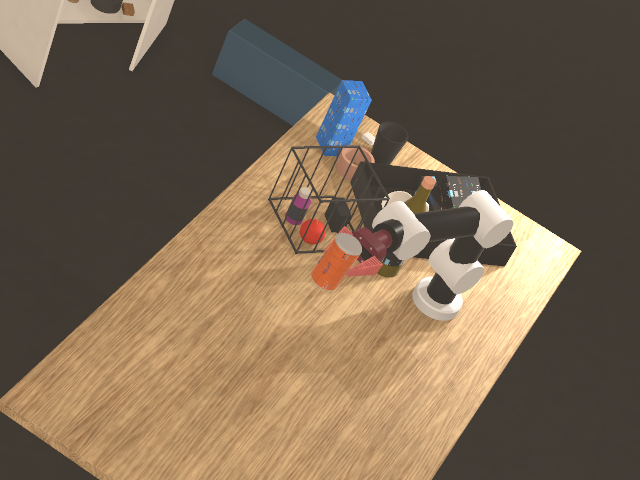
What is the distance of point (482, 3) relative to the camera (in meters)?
6.886

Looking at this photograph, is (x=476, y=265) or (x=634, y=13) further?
(x=634, y=13)

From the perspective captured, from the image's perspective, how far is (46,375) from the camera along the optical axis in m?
3.308

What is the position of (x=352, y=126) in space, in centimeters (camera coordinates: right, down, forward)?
(8.5, -29.7, 411.7)

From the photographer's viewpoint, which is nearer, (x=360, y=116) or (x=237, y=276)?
(x=237, y=276)

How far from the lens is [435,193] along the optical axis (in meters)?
4.071

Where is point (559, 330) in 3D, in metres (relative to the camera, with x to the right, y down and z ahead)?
(0.835, 0.316, 5.486)

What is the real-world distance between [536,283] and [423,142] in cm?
197.4

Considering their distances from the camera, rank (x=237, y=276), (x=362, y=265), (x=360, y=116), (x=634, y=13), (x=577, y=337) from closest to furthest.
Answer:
(x=362, y=265)
(x=237, y=276)
(x=360, y=116)
(x=577, y=337)
(x=634, y=13)

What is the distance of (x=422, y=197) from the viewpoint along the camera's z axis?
3.757m

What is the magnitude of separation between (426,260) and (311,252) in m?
0.324

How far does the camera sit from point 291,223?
12.874ft

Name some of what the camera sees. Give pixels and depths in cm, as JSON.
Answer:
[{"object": "cup", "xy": [388, 142], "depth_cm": 415.3}, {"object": "box", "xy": [343, 116], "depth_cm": 407.8}]

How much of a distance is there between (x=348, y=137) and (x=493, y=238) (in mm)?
617

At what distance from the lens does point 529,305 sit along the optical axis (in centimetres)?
402.0

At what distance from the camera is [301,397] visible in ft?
11.537

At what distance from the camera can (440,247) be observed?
12.443 ft

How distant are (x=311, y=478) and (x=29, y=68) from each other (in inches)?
100.22
